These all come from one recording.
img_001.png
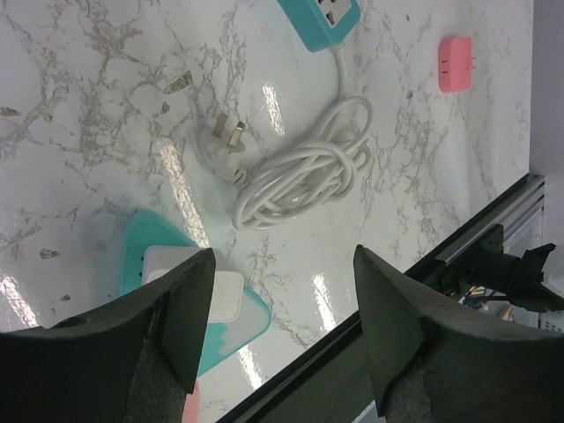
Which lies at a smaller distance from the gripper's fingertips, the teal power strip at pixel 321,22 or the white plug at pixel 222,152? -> the white plug
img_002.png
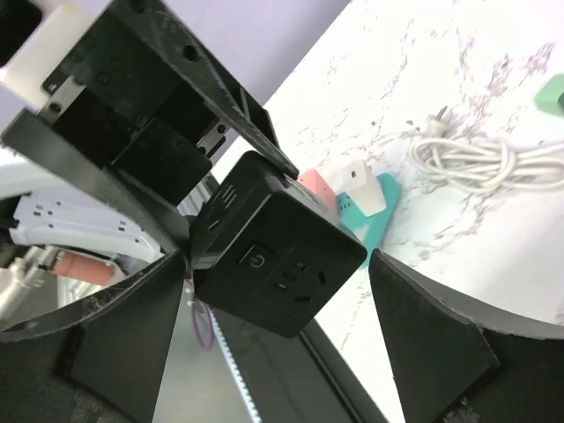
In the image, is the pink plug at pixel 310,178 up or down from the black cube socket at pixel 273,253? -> up
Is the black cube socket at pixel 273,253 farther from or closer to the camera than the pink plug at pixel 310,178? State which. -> closer
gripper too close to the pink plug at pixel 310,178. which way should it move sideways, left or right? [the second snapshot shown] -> left
